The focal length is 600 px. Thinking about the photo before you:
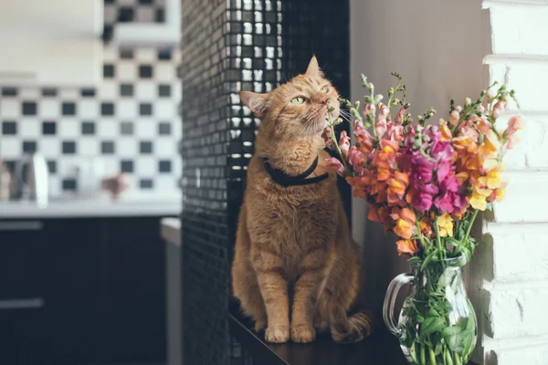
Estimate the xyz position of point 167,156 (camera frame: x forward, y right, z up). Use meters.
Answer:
(3.62, -0.64, 0.16)

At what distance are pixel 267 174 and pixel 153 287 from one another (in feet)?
7.03

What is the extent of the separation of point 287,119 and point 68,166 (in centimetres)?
281

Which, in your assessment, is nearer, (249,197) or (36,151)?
(249,197)

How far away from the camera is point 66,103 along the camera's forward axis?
11.4ft

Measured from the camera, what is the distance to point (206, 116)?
1.36 metres

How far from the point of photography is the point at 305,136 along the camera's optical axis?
3.13 ft

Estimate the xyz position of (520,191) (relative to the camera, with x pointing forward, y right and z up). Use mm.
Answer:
(761, 313, -11)

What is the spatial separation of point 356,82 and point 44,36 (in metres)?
2.36

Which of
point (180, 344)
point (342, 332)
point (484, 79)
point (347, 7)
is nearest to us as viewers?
point (484, 79)

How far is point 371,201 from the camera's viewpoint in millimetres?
750

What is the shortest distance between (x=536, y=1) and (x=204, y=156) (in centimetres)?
82

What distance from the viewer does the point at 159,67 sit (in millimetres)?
3605

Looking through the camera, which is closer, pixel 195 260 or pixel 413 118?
pixel 413 118

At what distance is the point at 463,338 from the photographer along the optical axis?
70cm

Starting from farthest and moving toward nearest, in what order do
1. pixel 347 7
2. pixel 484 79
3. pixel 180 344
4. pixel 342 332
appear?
pixel 180 344
pixel 347 7
pixel 342 332
pixel 484 79

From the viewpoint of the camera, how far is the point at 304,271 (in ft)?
3.17

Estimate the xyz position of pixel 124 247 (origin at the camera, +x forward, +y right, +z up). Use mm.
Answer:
(2949, -737, -322)

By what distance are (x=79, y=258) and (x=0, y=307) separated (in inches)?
16.4

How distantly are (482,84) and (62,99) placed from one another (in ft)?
10.2

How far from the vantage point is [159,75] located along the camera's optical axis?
3607mm

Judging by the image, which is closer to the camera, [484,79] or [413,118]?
[484,79]

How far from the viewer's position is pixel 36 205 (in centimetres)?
291
